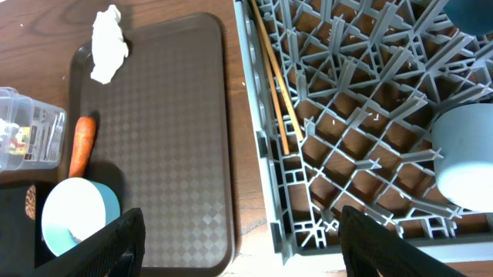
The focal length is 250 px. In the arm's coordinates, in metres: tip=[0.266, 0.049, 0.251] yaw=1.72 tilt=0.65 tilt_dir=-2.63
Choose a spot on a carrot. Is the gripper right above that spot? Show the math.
Carrot: pixel (85, 135)
Spot straight below the gripper: (293, 195)
Error right in the image ~ -0.341 m
Error up in the image ~ 0.092 m
Image right, in the arm's axes = (cos(yaw), sin(yaw)) = (cos(1.72), sin(1.72)) = (-0.149, 0.989)
Image up, in the arm's axes = (-sin(yaw), cos(yaw)) = (-0.989, -0.149)
Move = error right * image right + error up * image up = -0.341 * (-0.149, 0.989) + 0.092 * (-0.989, -0.149) = (-0.040, -0.351) m
Goal = tip + move = (0.266, 0.049) + (-0.040, -0.351) = (0.226, -0.302) m
Distance to move = sqrt((-0.040)**2 + (-0.351)**2) = 0.353 m
Lined up (within 0.02 m)? 0.353 >= 0.02, so no
